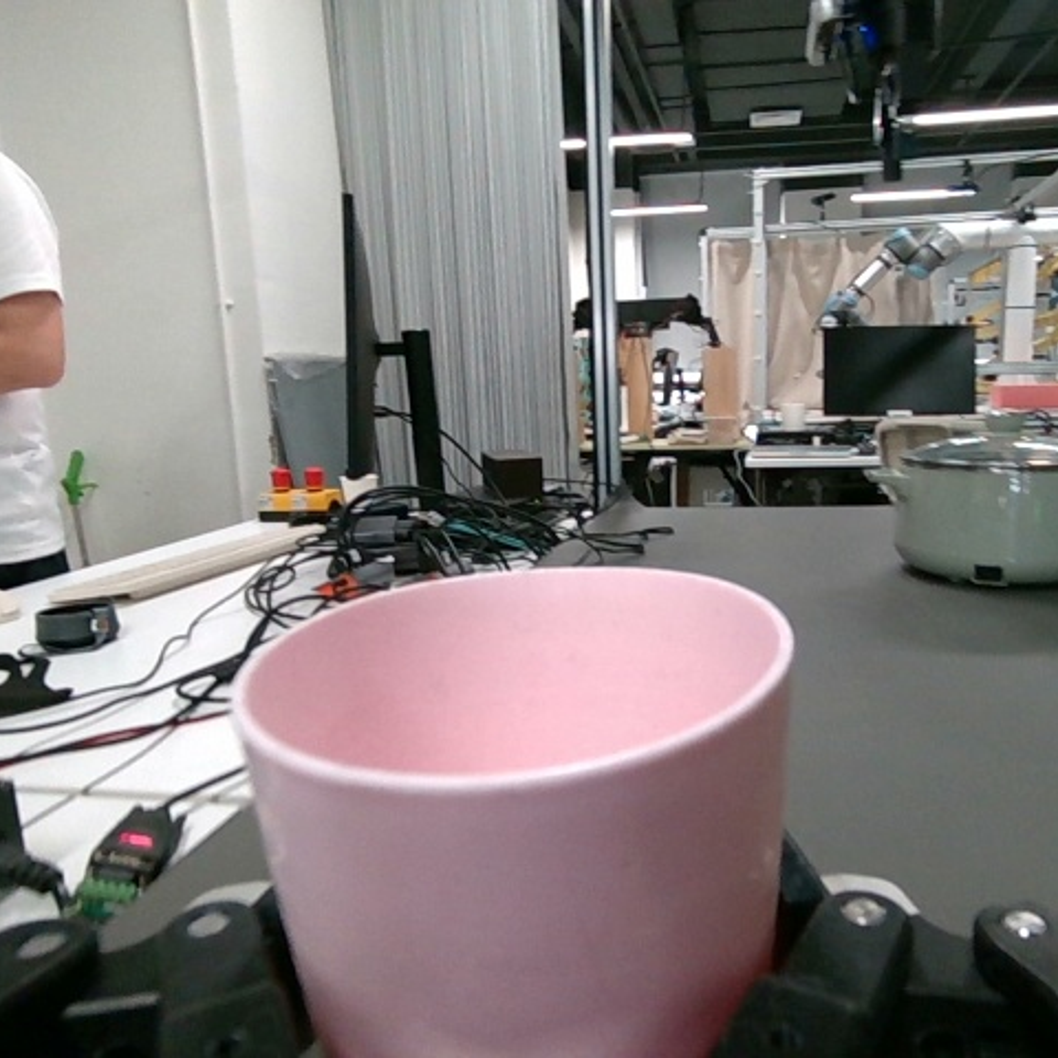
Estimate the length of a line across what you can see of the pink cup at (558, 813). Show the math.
True size ~ 6.1 cm
Endpoints: (258, 813), (781, 813)
Size in pixels = 781 - 258 = 523 px
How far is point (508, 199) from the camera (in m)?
2.69
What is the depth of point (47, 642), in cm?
85.6
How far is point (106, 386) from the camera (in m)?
2.44
